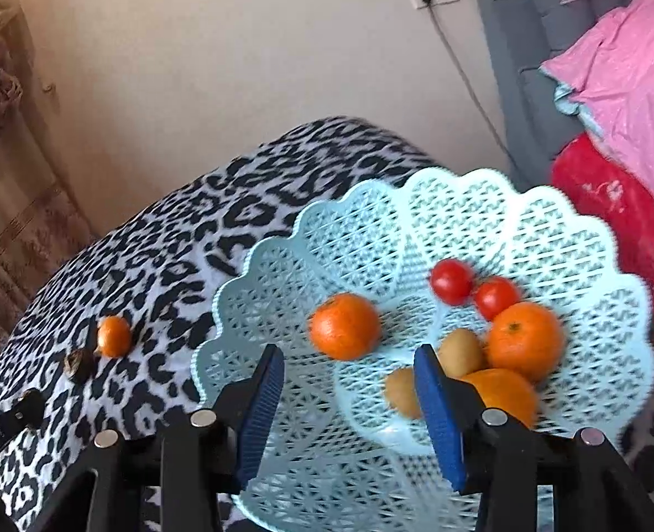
**How far is the pale blue basket at (294, 492) from me, looking through this camera in centimetres? Number only.**
11.5

**Which has more distance from the camera: point (103, 390) or point (106, 205)?**
point (106, 205)

**Tell me how far into the scene point (346, 485) sits, measured from the camera. I need it in centimetres. Number only.**
12.7

**I want the one farther from the camera, point (251, 239) or point (361, 57).**
point (361, 57)

**camera to point (537, 156) distance pls
I need it in centimetres. Number only.**
101.6

**So how far away from us is point (52, 283) in this picture in centimetres? Number only.**
50.6

**From point (106, 205), how far is the pale blue basket at (294, 492) in centimetres? Number only.**
139.0

